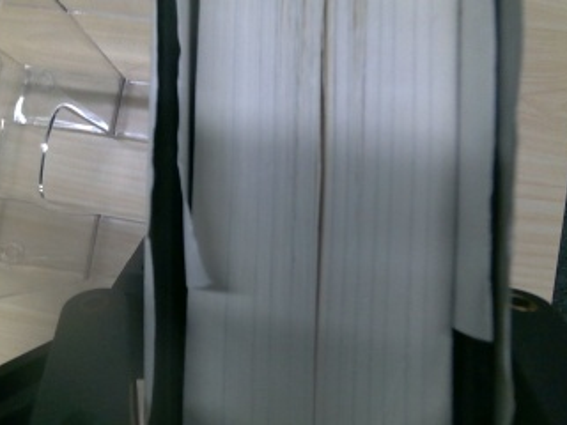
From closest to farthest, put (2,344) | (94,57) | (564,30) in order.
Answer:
(94,57) → (2,344) → (564,30)

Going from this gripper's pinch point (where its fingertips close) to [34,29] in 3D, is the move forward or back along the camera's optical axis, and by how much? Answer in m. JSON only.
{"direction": "forward", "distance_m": 0.049}

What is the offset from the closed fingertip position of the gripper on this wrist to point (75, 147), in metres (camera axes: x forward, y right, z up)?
(0.146, -0.145, 0.052)

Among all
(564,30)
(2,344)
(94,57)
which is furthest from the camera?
(564,30)

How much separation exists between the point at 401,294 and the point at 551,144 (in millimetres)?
267

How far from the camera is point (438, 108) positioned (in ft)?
0.22

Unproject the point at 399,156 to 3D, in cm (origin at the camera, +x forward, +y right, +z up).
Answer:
(6.6, 1.9, 0.9)

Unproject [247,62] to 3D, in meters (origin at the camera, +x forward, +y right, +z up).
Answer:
(0.066, -0.006, 0.026)

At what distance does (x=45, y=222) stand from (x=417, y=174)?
0.878ft

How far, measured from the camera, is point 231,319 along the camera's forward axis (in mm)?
65

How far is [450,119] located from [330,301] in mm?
36

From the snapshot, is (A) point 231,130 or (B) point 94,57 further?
(B) point 94,57

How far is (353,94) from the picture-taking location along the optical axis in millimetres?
66

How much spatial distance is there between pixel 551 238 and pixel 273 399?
0.888 ft

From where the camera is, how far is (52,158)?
25.7 cm

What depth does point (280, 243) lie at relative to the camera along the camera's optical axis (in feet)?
0.22

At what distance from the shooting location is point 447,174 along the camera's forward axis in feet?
0.22

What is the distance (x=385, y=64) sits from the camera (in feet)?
0.22

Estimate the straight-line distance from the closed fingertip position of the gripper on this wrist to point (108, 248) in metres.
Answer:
0.19

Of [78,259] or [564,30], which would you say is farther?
[564,30]

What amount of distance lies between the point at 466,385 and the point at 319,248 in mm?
32

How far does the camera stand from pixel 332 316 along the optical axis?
0.07 m

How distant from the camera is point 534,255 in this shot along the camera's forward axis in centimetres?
26.8

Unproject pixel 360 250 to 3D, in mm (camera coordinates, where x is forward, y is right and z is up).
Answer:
(66, 13, -6)

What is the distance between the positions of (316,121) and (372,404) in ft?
0.16

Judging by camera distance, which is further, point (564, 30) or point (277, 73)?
point (564, 30)

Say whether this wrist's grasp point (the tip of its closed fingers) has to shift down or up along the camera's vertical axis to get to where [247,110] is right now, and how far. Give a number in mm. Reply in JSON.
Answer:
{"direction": "up", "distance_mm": 24}
